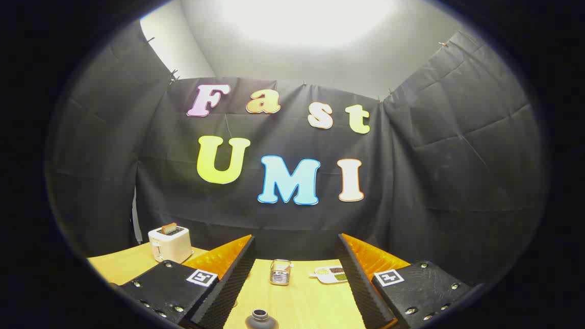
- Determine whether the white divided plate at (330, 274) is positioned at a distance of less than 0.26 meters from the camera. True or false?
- false
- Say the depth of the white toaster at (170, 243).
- Depth: 45.0 centimeters.
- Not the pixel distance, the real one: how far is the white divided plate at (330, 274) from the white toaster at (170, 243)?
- About 66.5 centimeters.
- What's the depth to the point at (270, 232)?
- 79.8 centimeters.
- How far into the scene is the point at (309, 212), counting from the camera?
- I'd say 83.5 centimeters.
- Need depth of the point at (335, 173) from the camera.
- I'd say 90.6 centimeters.
